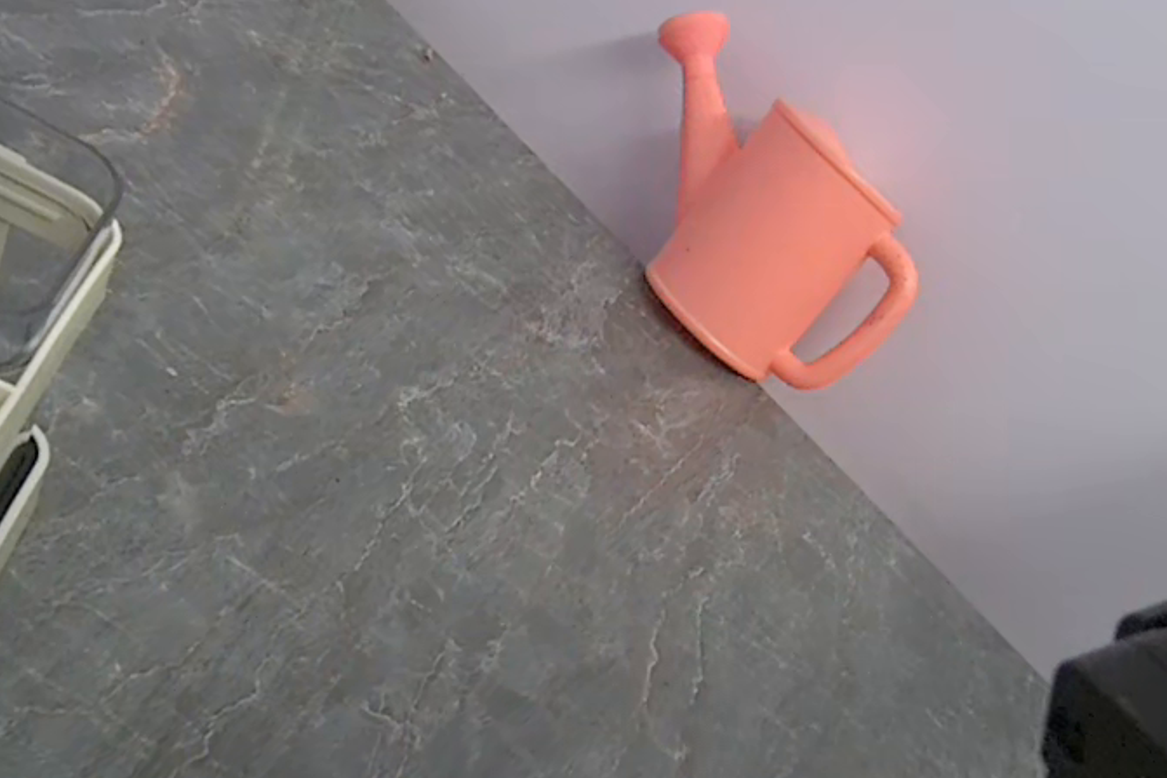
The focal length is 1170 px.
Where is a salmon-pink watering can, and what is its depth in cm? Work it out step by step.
Location: (778, 230)
Edges: (654, 292), (828, 132)
Apparent size = √((828 - 654)² + (292 - 132)²) = 236 px
Actual size ≈ 12.4 cm
Distance = focal length × actual size / apparent size = 1170 × 12.4 / 236 = 61.5 cm
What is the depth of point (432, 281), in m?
0.571
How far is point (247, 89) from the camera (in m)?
0.592
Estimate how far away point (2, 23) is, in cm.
51.6
